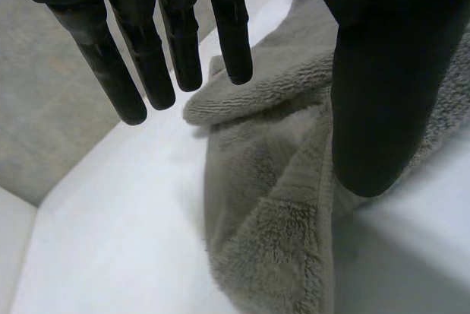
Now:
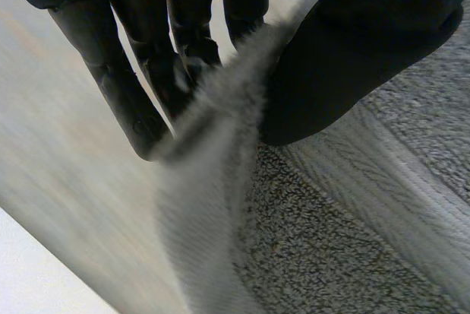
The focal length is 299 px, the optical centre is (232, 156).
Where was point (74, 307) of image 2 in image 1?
out of view
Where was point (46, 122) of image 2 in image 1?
out of view
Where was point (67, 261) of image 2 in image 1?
out of view
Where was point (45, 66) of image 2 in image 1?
out of view
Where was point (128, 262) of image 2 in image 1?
out of view
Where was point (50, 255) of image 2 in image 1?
out of view
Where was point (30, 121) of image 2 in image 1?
out of view
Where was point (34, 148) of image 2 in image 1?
out of view
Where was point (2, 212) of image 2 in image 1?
out of view
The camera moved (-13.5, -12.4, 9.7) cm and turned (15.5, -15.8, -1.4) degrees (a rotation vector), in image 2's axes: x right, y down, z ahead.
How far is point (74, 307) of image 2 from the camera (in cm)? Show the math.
Same point in image 1: out of view, so can't triangulate
Estimated depth ≈ 49.5 cm
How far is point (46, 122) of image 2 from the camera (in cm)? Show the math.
Same point in image 1: out of view, so can't triangulate
Estimated depth ≈ 51.0 cm
